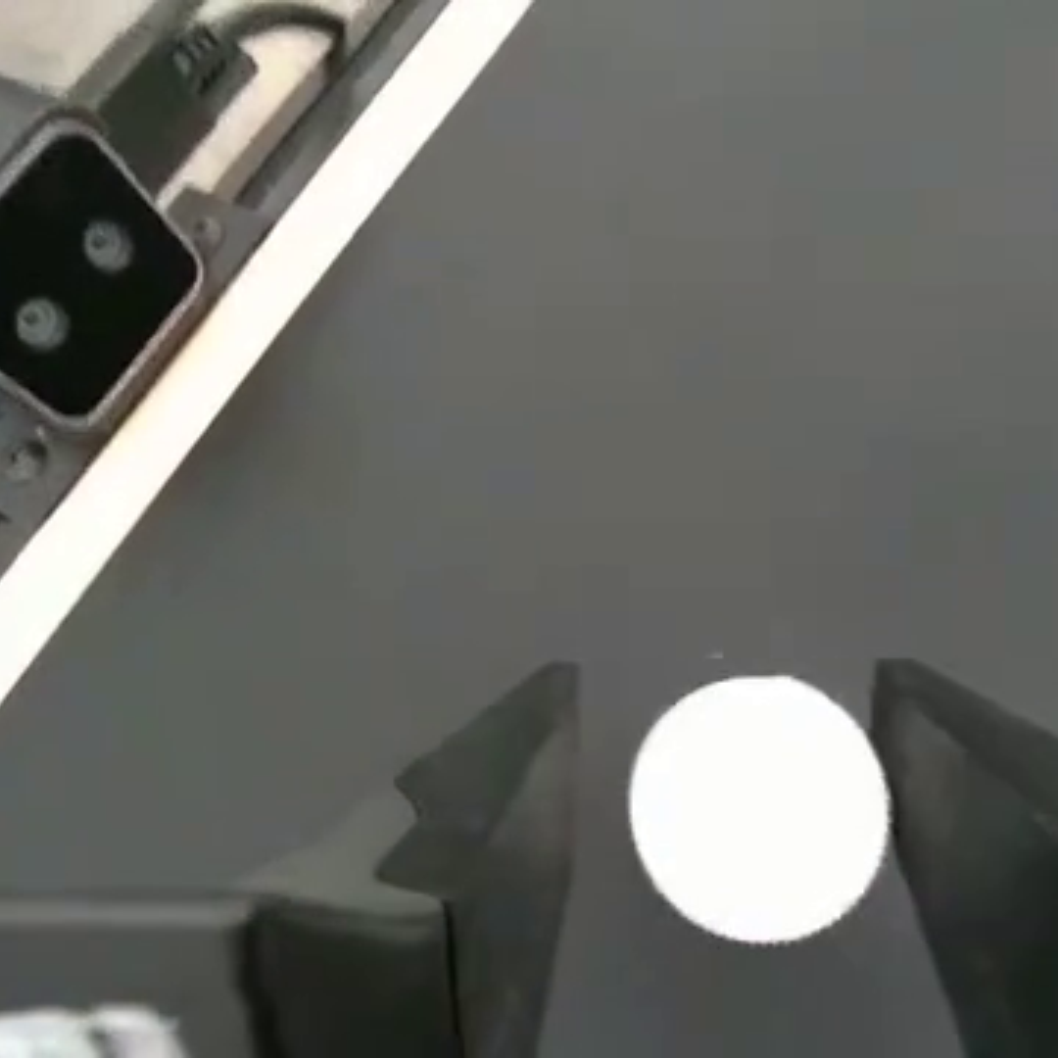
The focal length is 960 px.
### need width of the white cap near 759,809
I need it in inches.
1.1 in

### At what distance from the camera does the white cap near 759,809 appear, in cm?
10.0 cm

